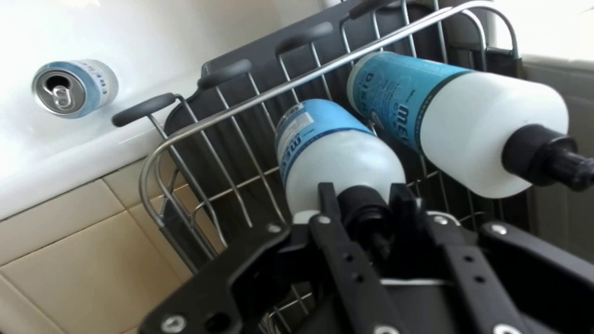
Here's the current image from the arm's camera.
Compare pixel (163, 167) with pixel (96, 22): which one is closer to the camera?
pixel (163, 167)
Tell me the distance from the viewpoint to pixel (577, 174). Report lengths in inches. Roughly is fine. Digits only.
6
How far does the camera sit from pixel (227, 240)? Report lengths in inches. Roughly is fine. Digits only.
14
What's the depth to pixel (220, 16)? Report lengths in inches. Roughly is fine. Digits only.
20
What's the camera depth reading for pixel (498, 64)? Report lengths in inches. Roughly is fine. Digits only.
12
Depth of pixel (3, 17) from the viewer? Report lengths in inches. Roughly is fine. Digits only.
17
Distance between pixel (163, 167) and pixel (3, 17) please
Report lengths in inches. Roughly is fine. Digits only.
12
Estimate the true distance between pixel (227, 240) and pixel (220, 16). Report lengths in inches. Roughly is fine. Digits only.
13
